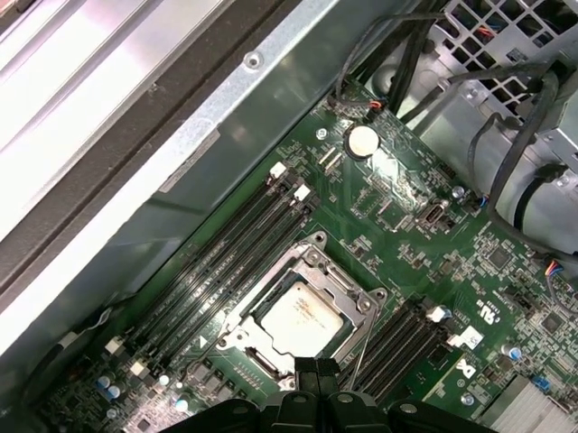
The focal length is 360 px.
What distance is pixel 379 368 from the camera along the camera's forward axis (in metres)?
0.235

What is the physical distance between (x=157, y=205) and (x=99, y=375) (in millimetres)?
161

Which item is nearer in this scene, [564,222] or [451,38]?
[451,38]

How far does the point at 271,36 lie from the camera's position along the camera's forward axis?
0.090 m

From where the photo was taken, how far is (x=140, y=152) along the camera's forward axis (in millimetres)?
88

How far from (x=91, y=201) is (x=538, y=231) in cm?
28.8

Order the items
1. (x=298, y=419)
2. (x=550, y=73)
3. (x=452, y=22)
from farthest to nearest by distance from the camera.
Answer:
(x=452, y=22)
(x=550, y=73)
(x=298, y=419)

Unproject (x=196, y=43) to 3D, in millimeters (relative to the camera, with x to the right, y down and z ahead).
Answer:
(-22, -44, 87)

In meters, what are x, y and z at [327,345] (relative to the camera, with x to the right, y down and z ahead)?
(0.026, 0.081, 0.235)

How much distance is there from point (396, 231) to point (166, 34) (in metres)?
0.217

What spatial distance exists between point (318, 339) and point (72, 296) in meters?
0.145

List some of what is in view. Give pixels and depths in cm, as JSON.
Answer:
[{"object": "green motherboard", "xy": [405, 194], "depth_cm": 24.2}, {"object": "cpu cover", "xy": [350, 291], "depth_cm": 23.7}]

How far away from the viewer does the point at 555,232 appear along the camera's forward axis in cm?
25.9

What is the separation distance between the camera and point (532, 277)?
244mm

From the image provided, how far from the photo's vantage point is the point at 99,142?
86 mm

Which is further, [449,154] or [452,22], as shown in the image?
[449,154]

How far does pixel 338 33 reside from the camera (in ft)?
0.532

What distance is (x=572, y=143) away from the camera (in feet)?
0.532
